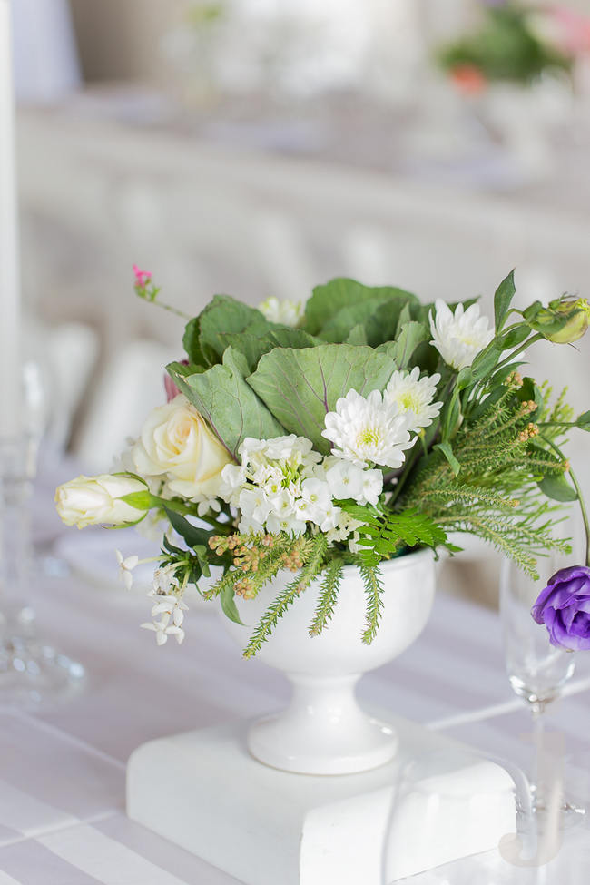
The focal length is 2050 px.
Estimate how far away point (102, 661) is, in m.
1.660
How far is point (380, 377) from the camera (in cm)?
122.5
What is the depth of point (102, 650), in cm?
168.5
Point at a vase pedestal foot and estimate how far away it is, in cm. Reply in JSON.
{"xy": [323, 732], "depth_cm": 131.9}
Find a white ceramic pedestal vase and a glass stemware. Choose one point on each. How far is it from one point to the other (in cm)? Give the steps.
White ceramic pedestal vase: pixel (334, 668), depth ≈ 129.3 cm
Glass stemware: pixel (535, 667), depth ≈ 135.8 cm
Gap across the image ≈ 13.5 cm
Depth gap = 135.8 − 129.3 = 6.5 cm
Distance = √(gap across the image² + depth gap²) = √(13.5² + 6.5²) = 15.0 cm
